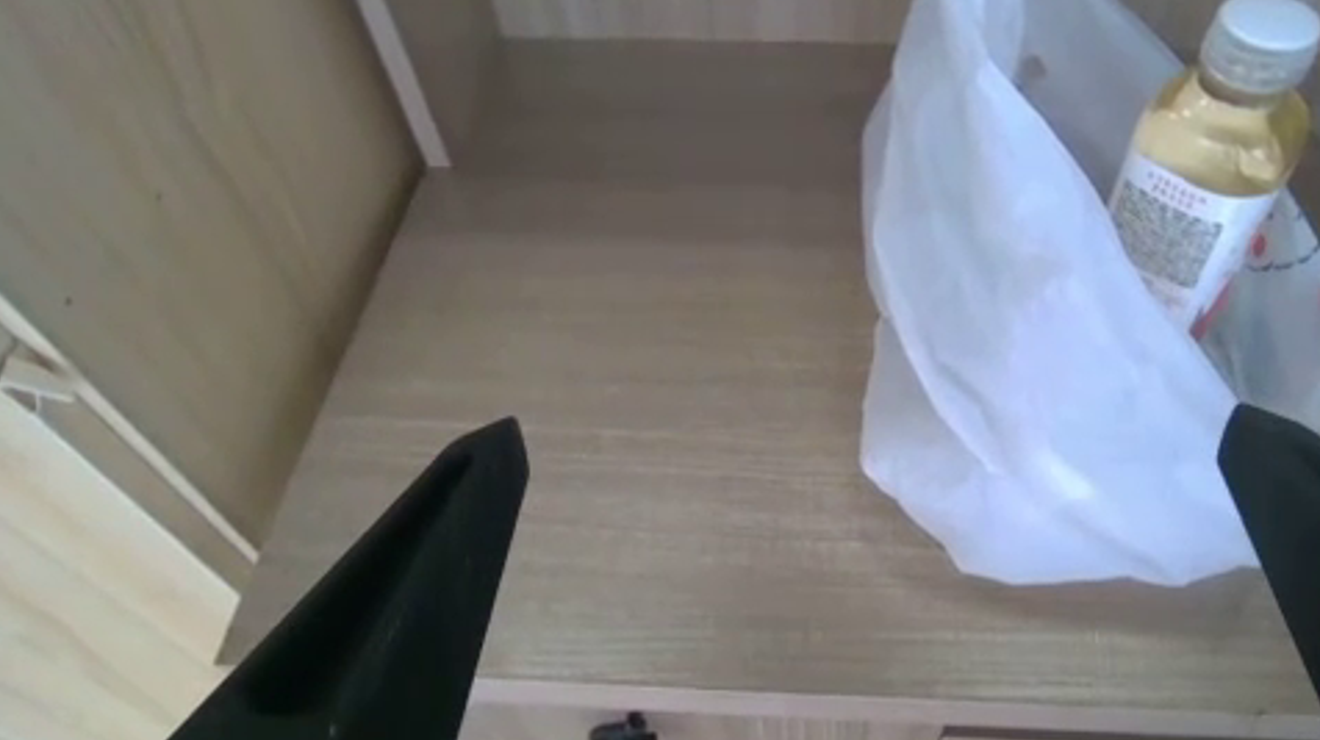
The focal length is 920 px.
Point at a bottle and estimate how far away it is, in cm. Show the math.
Location: (1218, 137)
Edges: (1146, 113), (1280, 185)
Apparent span = √((1280 − 1146)² + (185 − 113)²) = 152 px
Actual span ≈ 5.8 cm
Distance from the camera = focal length × actual span / apparent span = 920 × 5.8 / 152 = 35.1 cm
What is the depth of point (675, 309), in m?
0.486
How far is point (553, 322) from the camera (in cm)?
48.0
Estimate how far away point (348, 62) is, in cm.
48.1
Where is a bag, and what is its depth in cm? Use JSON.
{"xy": [1046, 397], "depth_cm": 35.2}
